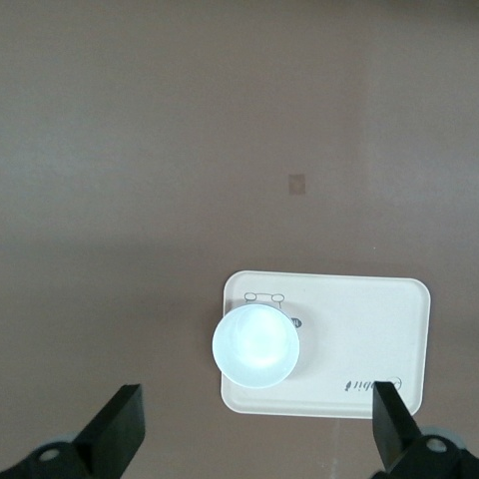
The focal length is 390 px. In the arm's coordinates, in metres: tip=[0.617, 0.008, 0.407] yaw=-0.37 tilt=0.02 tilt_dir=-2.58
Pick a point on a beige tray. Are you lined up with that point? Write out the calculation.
Beige tray: pixel (361, 329)
Where the gripper would land: (282, 255)
Error right in the image ~ 0.118 m
Error up in the image ~ -0.115 m
Image right, in the arm's axes = (cos(yaw), sin(yaw)) = (cos(-0.37), sin(-0.37)) = (0.932, -0.362)
Image up, in the arm's axes = (-sin(yaw), cos(yaw)) = (0.362, 0.932)
Move = error right * image right + error up * image up = 0.118 * (0.932, -0.362) + (-0.115) * (0.362, 0.932) = (0.068, -0.150) m
Goal = tip + move = (0.617, 0.008) + (0.068, -0.150) = (0.685, -0.142) m
Length of the move = sqrt(0.068**2 + (-0.150)**2) = 0.165 m
Lined up (within 0.02 m)? 0.165 >= 0.02, so no
